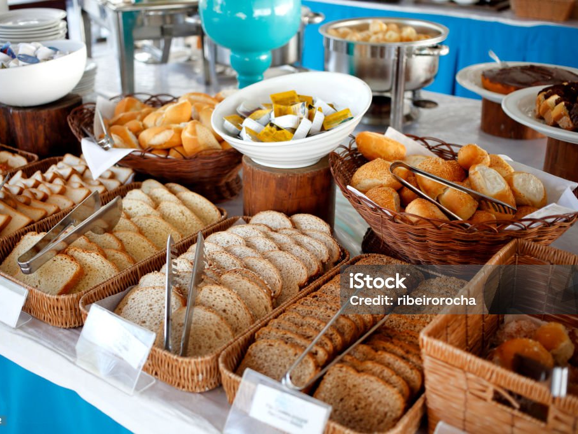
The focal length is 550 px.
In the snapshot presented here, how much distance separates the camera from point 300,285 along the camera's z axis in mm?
1021

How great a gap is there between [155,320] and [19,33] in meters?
1.47

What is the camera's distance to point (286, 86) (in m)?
1.41

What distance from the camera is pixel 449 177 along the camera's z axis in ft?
3.76

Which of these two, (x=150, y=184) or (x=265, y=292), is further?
(x=150, y=184)

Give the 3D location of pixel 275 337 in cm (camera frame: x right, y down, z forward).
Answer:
(-2, 18, 84)

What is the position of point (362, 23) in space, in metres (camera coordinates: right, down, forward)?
(0.31, -0.81, 2.32)

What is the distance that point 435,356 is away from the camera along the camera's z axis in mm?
667

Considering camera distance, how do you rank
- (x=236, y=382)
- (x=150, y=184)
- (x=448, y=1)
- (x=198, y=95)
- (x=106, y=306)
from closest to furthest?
(x=236, y=382), (x=106, y=306), (x=150, y=184), (x=198, y=95), (x=448, y=1)

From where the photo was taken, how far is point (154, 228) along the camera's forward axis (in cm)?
121

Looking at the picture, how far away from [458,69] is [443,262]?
9.98 feet

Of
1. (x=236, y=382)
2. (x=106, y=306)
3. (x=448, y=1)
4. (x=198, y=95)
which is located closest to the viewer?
(x=236, y=382)

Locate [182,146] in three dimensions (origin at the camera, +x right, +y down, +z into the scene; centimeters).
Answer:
(-27, -18, 141)

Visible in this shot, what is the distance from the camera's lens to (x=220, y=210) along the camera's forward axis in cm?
131

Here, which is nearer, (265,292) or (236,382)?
(236,382)

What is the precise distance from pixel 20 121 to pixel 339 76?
0.97 m

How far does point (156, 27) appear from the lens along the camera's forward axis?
3.00 meters

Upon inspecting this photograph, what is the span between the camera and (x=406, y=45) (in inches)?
68.7

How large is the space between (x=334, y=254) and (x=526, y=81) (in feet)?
3.41

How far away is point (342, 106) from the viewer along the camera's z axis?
1352mm

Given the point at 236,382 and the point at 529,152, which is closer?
the point at 236,382

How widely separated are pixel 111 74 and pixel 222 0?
2060 mm

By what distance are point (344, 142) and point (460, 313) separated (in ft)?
4.14
